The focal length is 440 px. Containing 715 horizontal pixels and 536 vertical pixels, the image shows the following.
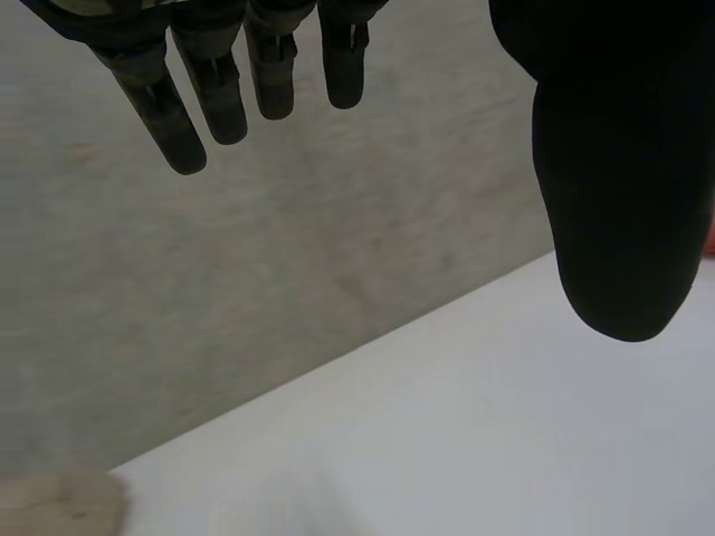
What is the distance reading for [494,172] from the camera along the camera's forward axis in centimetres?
79.7

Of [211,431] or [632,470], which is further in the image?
[211,431]

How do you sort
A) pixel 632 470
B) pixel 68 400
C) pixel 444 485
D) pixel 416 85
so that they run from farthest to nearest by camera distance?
pixel 416 85
pixel 68 400
pixel 444 485
pixel 632 470

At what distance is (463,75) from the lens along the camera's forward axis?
0.755 metres

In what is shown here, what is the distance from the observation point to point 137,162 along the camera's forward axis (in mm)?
586

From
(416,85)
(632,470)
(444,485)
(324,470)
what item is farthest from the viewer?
(416,85)

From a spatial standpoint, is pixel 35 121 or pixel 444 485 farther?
pixel 35 121

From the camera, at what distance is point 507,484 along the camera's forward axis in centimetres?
34.1

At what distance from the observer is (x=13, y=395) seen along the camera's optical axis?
1.834 feet

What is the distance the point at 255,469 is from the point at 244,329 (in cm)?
22.9

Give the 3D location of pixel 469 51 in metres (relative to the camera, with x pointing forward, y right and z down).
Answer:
(0.756, 0.193, -0.382)

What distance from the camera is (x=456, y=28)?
0.742 m

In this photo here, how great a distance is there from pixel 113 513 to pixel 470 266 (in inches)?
24.76

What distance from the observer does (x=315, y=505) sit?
1.282 ft

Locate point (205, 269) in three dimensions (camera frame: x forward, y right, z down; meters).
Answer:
(0.630, -0.221, -0.003)

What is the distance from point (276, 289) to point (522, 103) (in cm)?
56.2

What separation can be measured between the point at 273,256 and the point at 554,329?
40.5cm

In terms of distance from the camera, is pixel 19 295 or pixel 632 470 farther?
pixel 19 295

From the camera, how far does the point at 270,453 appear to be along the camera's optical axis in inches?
19.79

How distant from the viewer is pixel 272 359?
678 mm

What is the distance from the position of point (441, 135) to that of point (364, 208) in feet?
0.625

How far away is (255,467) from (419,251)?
0.430 metres

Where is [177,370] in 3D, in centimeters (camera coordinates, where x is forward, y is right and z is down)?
(62.8, -26.1, 14.2)
